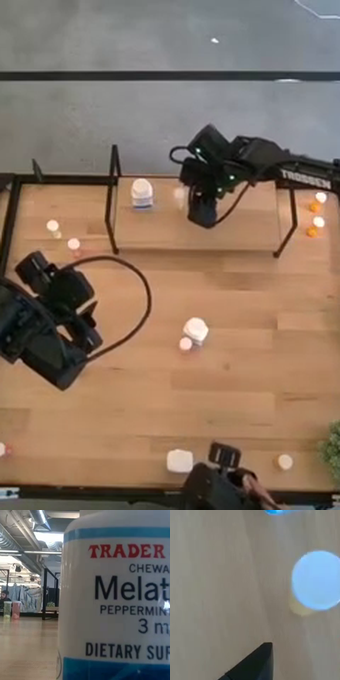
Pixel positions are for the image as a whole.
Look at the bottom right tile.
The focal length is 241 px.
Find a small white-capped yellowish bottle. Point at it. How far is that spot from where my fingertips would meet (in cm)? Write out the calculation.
Where the fingertips would meet: pixel (312, 654), depth ≈ 10.9 cm
Small white-capped yellowish bottle: pixel (320, 581), depth ≈ 10.4 cm
Forward = object depth − fingertip depth = 10.4 − 10.9 = -0.5 cm
Right of the fingertips ≈ 0.3 cm
Down from the fingertips ≈ -3.3 cm
Straight-line distance = √(forward² + right² + down²) = √((-0.5)² + 0.3² + (-3.3)²) = 3.4 cm
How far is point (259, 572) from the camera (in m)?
0.163
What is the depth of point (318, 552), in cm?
10.6
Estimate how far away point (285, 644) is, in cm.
16.0
